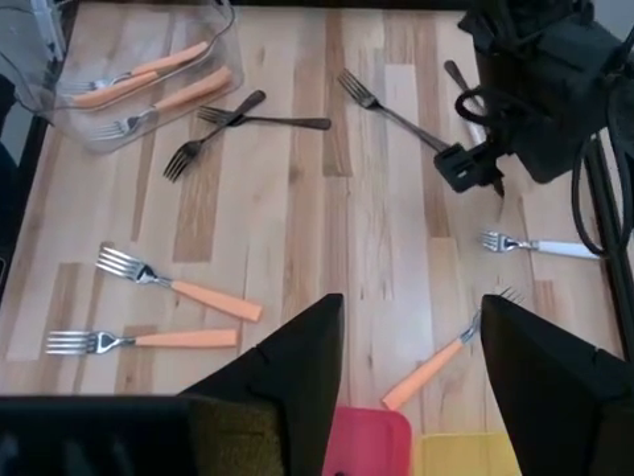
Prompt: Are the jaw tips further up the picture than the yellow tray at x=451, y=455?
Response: Yes.

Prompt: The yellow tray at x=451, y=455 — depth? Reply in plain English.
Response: It's about 45 cm away.

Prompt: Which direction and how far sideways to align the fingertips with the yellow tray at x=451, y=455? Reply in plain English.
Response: For the yellow tray at x=451, y=455: 7 cm to the right.

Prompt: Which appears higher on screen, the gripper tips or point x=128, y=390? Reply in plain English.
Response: In the picture, the gripper tips appear higher than point x=128, y=390.

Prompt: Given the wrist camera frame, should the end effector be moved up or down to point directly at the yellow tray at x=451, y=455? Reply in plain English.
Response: Down, as the camera sees it.

